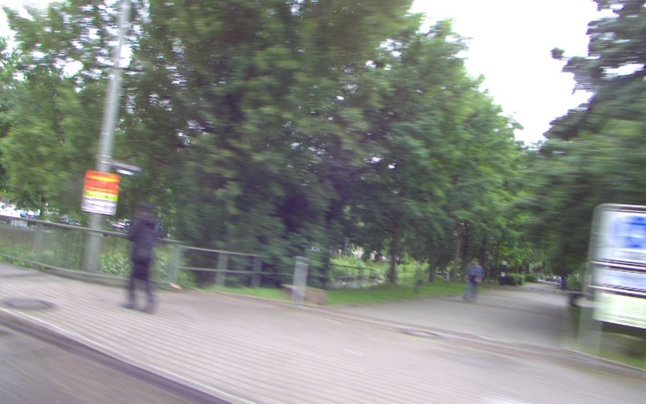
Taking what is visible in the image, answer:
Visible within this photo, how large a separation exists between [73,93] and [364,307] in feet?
29.7

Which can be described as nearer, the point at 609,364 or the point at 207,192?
the point at 609,364

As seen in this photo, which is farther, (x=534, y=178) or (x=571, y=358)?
(x=534, y=178)

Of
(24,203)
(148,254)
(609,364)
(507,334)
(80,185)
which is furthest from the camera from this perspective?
(24,203)

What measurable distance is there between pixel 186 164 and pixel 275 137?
2.68 m

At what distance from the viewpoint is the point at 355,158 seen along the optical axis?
14747 millimetres

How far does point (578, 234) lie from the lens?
1260 centimetres

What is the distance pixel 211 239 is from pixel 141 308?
5465 millimetres

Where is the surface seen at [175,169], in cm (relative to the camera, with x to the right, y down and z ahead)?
(-398, -86, 1294)

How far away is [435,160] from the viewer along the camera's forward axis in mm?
22068

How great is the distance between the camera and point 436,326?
35.1ft

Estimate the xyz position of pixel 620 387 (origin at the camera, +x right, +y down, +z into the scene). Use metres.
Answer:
(3.97, 2.42, 6.85)

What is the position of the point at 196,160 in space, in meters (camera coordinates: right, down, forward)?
(-3.41, -1.06, 12.88)

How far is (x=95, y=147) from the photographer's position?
1142 centimetres

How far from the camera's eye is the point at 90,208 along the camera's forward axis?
10.1 meters

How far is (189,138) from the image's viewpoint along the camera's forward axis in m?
13.0

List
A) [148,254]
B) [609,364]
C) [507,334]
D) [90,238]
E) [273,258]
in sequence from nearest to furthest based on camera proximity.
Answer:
[148,254] → [609,364] → [90,238] → [507,334] → [273,258]

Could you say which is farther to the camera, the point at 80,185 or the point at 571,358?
the point at 80,185

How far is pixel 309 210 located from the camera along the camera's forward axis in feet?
62.6

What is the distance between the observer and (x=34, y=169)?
45.6ft

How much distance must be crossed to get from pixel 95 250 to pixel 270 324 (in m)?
4.29

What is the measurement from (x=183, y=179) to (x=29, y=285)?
582 centimetres

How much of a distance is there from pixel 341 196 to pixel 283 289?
8.81 metres
